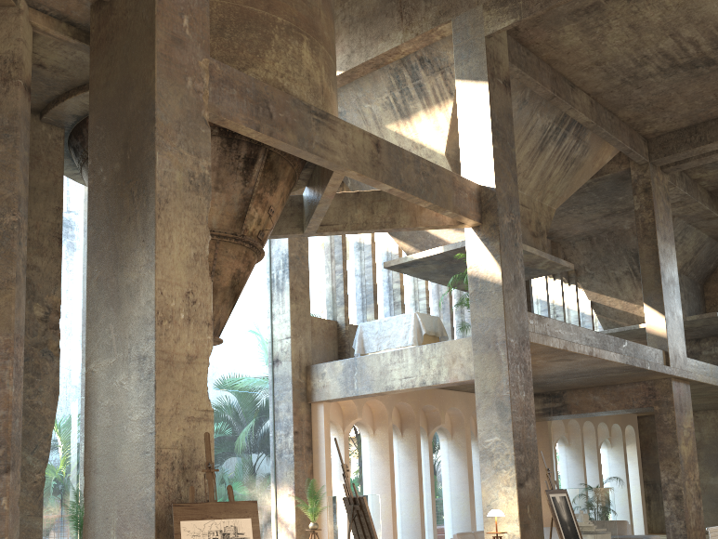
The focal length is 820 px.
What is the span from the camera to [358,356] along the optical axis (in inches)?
613

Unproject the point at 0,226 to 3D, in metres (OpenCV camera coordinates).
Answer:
(-3.32, -0.40, 7.52)

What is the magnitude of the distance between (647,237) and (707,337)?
938 cm

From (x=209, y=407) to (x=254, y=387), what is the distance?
5068 centimetres

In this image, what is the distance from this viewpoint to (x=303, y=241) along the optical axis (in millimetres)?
16297

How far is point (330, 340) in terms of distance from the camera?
16.5m

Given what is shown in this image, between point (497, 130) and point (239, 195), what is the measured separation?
493 cm

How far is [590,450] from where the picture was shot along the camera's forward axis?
2403 centimetres

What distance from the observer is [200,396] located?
6968 mm

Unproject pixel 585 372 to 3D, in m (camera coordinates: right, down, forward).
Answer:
(4.58, 2.09, 16.60)

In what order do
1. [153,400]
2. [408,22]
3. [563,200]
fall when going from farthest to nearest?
[563,200] > [408,22] > [153,400]

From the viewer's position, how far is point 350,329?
17.0 meters

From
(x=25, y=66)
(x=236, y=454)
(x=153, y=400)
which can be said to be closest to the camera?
(x=153, y=400)

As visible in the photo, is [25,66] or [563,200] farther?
[563,200]

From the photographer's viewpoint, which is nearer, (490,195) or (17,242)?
(17,242)

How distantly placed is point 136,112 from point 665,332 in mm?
14158

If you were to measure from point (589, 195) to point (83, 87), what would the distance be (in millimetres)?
14588

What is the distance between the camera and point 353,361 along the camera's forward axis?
48.7ft

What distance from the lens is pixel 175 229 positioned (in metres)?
7.16

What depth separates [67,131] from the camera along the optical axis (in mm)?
10732

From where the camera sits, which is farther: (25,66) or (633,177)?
(633,177)

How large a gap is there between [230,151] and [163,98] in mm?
2934

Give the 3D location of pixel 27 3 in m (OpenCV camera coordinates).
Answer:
(-3.28, -2.61, 8.27)
